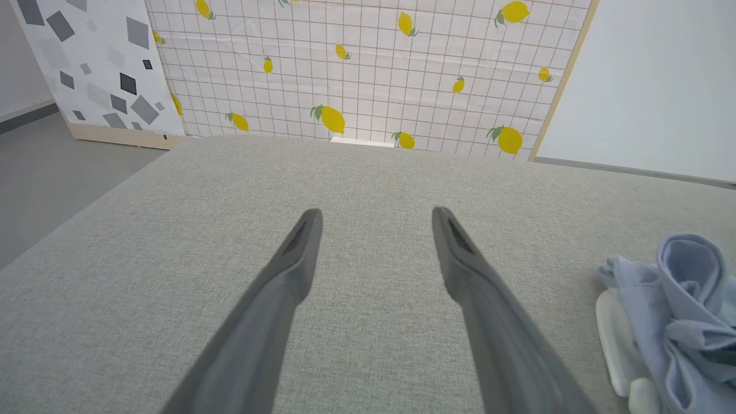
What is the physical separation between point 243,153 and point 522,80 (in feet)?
2.603

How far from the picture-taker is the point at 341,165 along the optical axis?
382 millimetres

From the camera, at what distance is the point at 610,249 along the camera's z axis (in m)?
0.269

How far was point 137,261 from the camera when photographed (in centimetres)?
24.0

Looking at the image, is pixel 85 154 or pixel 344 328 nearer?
pixel 344 328

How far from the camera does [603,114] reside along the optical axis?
0.991 m

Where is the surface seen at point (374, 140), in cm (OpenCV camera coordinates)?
(2.6, -19.4, 95.8)

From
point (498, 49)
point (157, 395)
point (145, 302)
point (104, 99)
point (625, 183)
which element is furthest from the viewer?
point (104, 99)

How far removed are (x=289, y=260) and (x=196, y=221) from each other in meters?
0.251

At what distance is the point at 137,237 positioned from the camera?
0.263m

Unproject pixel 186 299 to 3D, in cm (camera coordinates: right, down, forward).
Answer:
(-14.0, 7.9, 21.2)

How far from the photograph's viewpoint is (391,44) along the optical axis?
78.8cm

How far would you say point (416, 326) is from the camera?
202mm

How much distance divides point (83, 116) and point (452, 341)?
1537 millimetres

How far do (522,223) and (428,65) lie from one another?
25.93 inches

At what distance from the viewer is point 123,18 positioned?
2.665ft

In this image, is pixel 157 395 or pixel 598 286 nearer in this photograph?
pixel 157 395

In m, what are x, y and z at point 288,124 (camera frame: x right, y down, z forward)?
(-0.272, -0.253, 0.971)

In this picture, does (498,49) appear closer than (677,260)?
No

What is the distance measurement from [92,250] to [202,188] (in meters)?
0.117

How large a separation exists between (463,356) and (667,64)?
4.217ft

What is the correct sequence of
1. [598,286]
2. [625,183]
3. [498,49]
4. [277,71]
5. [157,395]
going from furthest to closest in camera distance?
1. [277,71]
2. [498,49]
3. [625,183]
4. [598,286]
5. [157,395]

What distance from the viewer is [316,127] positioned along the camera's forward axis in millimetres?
966
